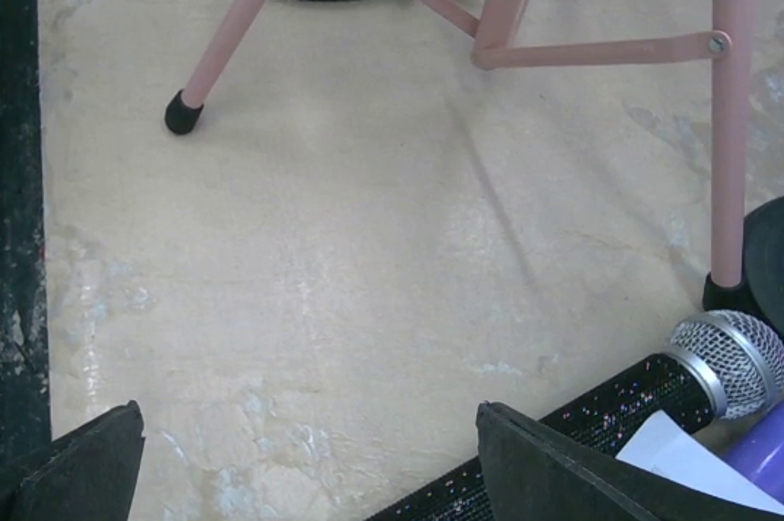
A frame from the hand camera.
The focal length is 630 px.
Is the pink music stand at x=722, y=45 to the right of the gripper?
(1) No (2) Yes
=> 2
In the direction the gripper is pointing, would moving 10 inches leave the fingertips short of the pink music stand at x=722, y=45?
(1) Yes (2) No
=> 2
